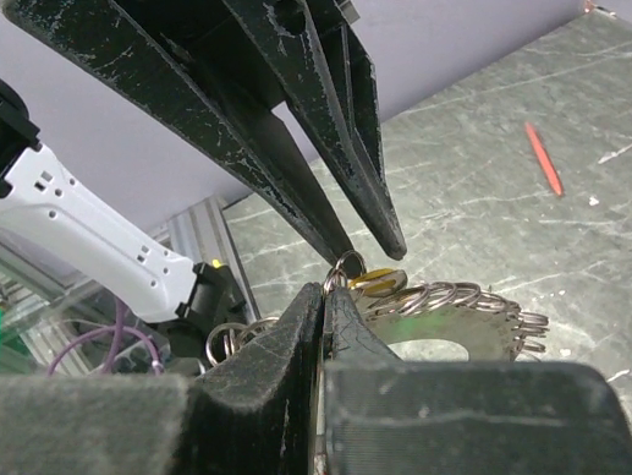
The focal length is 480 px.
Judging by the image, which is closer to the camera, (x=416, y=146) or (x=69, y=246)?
(x=69, y=246)

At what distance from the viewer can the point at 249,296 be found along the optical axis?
66.4 cm

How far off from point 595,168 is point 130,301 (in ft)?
1.87

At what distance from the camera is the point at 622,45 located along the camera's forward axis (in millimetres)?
708

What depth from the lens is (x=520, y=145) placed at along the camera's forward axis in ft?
2.17

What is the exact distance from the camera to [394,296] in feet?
0.54

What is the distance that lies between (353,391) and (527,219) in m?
0.61

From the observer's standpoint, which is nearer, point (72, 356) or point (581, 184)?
point (581, 184)

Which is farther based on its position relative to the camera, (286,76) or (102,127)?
(102,127)

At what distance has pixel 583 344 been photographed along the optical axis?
18.67 inches

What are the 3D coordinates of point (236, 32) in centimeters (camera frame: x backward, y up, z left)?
(-15.6, 6.6, 2.5)

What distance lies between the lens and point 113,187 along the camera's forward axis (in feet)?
2.48

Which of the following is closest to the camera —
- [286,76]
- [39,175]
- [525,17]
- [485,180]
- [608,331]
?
[286,76]

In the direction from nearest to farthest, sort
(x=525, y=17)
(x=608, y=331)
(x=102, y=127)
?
(x=608, y=331)
(x=102, y=127)
(x=525, y=17)

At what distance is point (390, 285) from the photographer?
0.16m

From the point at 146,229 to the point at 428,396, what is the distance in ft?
2.77

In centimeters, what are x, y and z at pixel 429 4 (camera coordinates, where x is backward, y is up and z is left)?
(-72.1, 35.6, -17.4)

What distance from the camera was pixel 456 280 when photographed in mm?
584

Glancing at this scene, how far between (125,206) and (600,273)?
683mm

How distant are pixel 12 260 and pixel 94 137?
0.740 ft

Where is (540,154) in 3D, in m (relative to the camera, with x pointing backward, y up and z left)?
(-0.632, 0.112, -0.305)

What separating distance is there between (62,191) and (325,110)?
1.032 ft

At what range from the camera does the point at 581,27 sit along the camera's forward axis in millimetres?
765
